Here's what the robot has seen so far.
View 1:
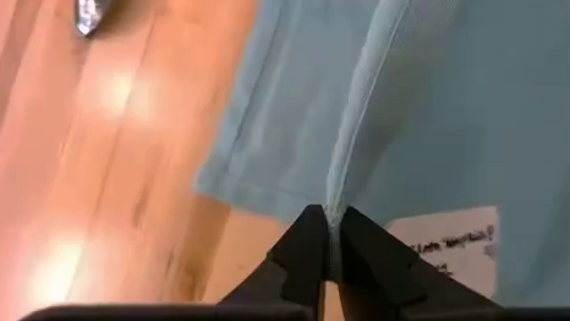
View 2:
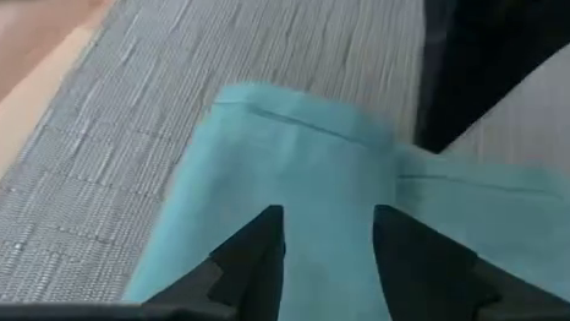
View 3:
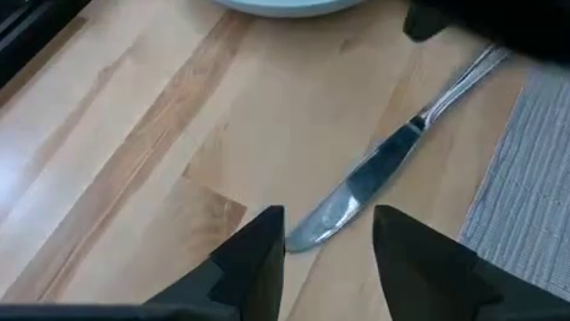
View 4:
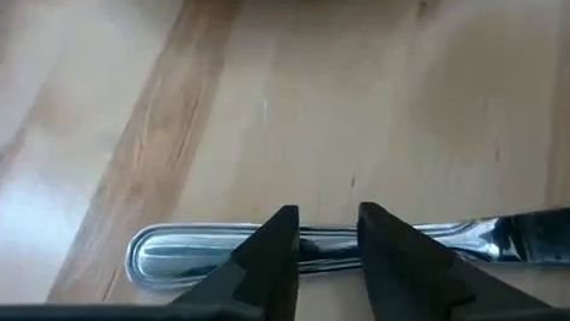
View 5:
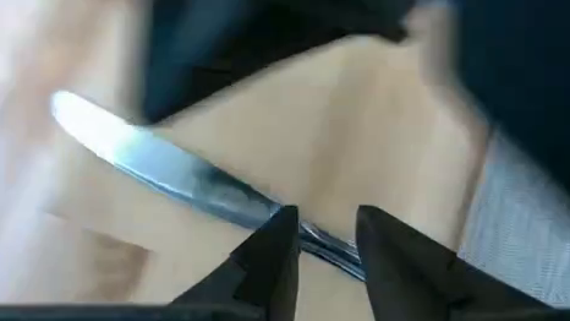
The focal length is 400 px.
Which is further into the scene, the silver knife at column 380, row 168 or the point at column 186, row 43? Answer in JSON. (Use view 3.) {"answer": "point at column 186, row 43"}
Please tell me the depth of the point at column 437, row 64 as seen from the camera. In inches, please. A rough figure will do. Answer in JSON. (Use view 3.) {"answer_in": 10}
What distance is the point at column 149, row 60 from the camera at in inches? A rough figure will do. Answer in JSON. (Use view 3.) {"answer_in": 11}
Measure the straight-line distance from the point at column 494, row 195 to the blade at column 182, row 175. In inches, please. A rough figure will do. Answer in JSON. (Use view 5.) {"answer_in": 5}
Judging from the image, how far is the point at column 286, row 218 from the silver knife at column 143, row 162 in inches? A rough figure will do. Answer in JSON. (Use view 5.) {"answer_in": 4}
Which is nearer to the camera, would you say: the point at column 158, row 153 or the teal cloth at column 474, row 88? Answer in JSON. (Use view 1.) {"answer": "teal cloth at column 474, row 88"}
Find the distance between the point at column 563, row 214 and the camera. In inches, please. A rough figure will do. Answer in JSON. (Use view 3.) {"answer_in": 8}
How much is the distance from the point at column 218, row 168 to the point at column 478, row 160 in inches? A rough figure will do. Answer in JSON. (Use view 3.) {"answer_in": 6}
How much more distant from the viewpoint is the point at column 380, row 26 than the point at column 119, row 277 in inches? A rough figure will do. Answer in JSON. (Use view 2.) {"answer_in": 3}
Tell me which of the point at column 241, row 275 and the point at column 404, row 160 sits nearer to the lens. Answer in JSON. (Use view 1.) {"answer": "point at column 404, row 160"}
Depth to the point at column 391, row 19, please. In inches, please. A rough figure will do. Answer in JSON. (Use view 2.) {"answer_in": 10}
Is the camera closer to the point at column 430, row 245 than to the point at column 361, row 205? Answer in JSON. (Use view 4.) {"answer": true}
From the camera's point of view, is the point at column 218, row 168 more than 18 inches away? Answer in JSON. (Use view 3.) {"answer": false}
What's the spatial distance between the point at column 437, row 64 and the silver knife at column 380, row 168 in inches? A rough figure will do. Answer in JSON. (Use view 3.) {"answer_in": 4}
